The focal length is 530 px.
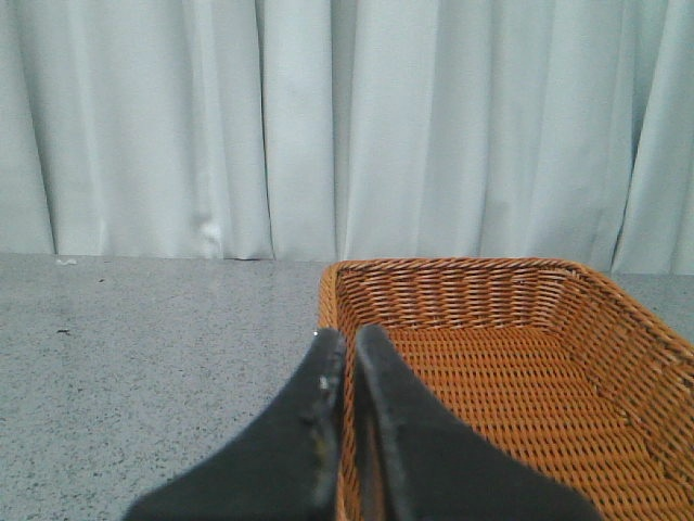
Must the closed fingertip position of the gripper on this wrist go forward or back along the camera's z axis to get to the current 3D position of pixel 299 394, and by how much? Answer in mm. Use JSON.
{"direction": "back", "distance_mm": 35}

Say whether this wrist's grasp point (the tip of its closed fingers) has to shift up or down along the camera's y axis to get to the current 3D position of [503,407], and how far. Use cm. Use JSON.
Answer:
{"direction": "down", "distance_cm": 8.5}

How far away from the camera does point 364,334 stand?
0.108 metres

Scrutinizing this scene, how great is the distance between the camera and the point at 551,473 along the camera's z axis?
0.314 m

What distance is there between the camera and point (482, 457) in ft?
0.211

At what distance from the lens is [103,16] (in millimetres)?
596

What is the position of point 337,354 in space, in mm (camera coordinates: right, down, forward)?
(-2, 21, 97)

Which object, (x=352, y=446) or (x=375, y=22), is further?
(x=375, y=22)

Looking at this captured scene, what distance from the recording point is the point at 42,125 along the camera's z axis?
2.149 feet

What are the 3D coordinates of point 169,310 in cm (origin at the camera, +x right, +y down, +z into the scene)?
(-17.9, 7.3, 54.1)

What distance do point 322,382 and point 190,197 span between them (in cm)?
61.2

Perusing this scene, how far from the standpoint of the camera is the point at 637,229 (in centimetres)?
65.1

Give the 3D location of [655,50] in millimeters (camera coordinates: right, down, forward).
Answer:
(344, -210, 603)

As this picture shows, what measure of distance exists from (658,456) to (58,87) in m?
0.689

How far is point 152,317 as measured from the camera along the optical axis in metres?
0.527

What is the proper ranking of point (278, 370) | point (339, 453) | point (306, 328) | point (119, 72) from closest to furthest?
point (339, 453)
point (278, 370)
point (306, 328)
point (119, 72)

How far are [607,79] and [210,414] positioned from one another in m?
0.531

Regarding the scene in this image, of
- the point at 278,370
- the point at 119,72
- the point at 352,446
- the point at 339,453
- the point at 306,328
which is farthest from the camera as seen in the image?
the point at 119,72

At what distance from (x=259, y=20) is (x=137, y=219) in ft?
0.936

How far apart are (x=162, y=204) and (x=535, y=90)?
46.7 centimetres

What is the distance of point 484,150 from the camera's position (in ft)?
2.103

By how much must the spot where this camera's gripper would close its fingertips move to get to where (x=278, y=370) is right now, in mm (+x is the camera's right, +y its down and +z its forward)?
(-56, 75, 321)

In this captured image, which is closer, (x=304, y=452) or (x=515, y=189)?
(x=304, y=452)

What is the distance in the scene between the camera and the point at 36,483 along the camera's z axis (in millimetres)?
315

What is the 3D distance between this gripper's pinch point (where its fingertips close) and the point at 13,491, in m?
0.293

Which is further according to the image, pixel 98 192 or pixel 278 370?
pixel 98 192

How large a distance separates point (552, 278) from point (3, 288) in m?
0.566
